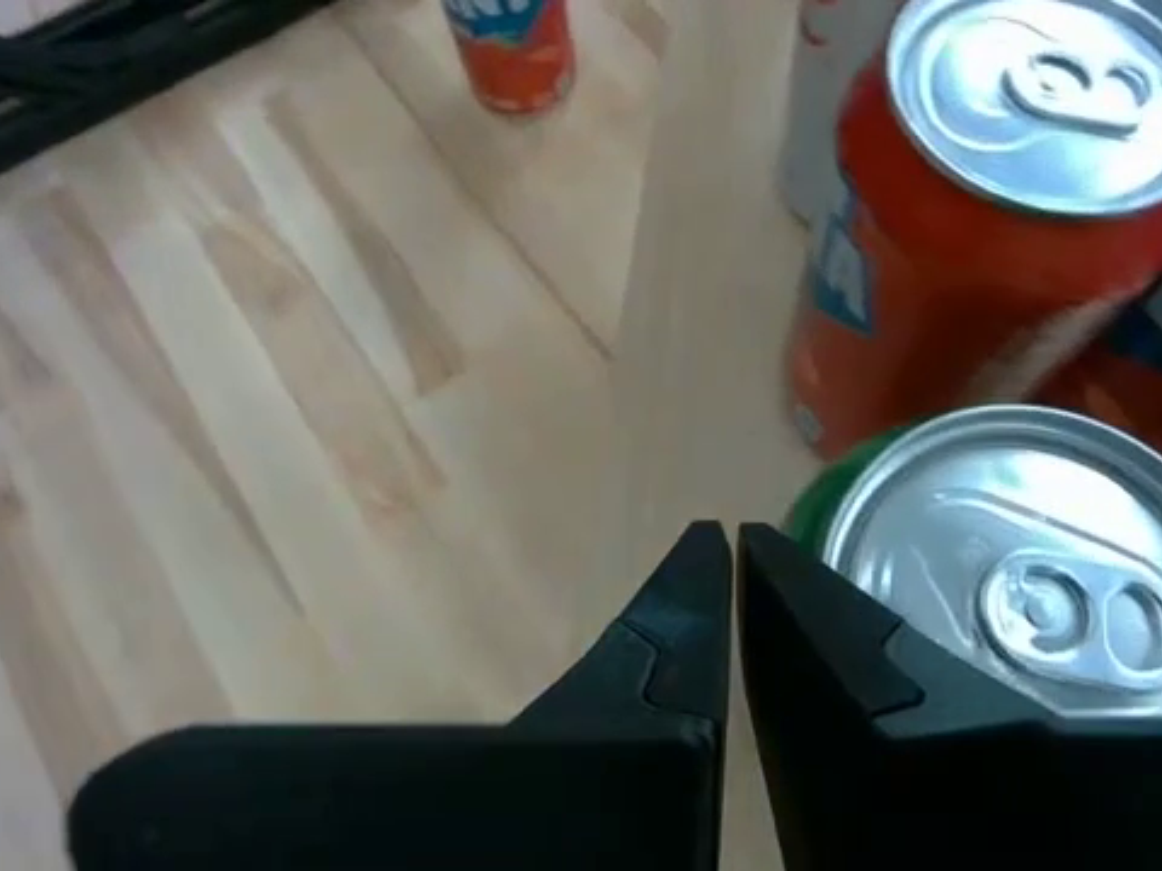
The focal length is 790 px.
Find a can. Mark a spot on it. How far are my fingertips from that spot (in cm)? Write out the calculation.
Where the fingertips would meet: pixel (749, 561), depth ~ 10.9 cm
Can: pixel (1034, 119), depth ~ 12.2 cm
Forward = object depth - fingertip depth = 12.2 - 10.9 = 1.3 cm
Right of the fingertips ~ 4.6 cm
Down from the fingertips ~ -6.7 cm
Distance = sqrt(forward**2 + right**2 + down**2) = sqrt(1.3**2 + 4.6**2 + (-6.7)**2) = 8.2 cm
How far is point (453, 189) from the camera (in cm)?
44.6
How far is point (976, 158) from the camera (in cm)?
12.0
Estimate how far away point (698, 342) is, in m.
0.245
